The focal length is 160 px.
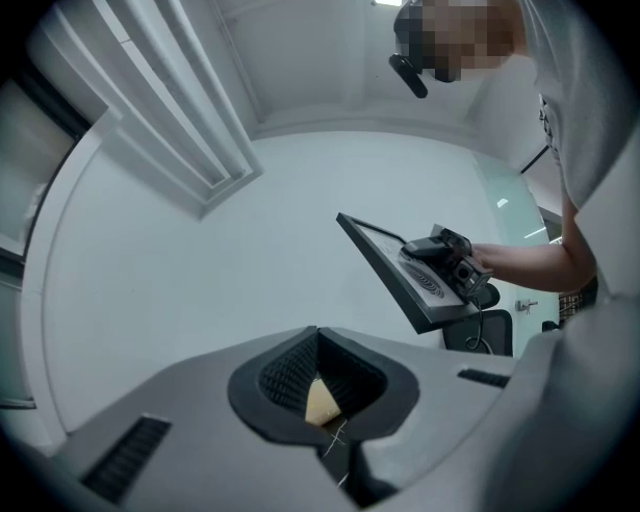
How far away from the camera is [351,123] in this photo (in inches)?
58.77

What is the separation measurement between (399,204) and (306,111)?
179.2 cm

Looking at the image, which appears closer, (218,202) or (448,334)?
(448,334)

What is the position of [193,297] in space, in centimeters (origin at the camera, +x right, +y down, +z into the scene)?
(-93.9, 30.9, 95.6)

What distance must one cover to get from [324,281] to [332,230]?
32.6cm

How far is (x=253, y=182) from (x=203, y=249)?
0.68 metres

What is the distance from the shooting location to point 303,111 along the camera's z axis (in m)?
1.61

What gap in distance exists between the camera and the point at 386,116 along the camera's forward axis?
148.1 centimetres

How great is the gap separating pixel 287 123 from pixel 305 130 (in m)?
0.31

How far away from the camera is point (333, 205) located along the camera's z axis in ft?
3.39

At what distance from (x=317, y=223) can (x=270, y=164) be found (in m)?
0.75

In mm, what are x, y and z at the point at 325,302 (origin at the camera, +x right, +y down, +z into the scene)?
(30, 263, 869)

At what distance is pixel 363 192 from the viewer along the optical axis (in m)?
1.04

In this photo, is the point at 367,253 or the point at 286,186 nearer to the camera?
the point at 367,253

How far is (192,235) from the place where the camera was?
1.09m

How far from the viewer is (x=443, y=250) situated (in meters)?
0.24

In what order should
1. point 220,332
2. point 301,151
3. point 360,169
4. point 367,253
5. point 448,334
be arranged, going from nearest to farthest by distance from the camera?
point 367,253 < point 448,334 < point 220,332 < point 360,169 < point 301,151

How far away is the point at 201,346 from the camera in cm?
84.9

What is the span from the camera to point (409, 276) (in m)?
0.17

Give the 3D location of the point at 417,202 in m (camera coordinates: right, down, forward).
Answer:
(0.695, -0.379, 0.980)

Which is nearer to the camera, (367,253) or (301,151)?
(367,253)

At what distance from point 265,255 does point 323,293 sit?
441mm

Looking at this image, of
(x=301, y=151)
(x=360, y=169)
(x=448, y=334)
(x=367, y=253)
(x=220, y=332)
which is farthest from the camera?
(x=301, y=151)
